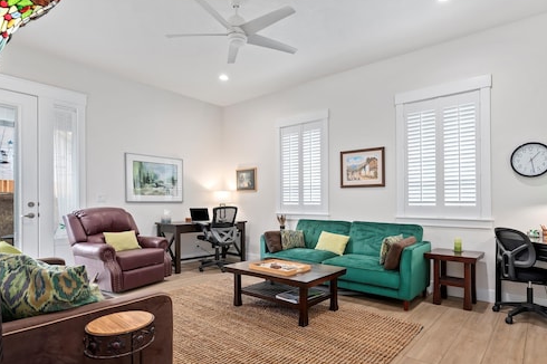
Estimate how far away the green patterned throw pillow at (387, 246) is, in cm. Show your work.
Edge pixels: (402, 234), (380, 264)
True span ≈ 42.0 cm
Apparent span = √((402 − 380)² + (264 − 234)²) = 37 px
Focal length ≈ 330 px
Depth = focal length × true span ÷ apparent span = 330 × 42.0 ÷ 37 = 374.6 cm
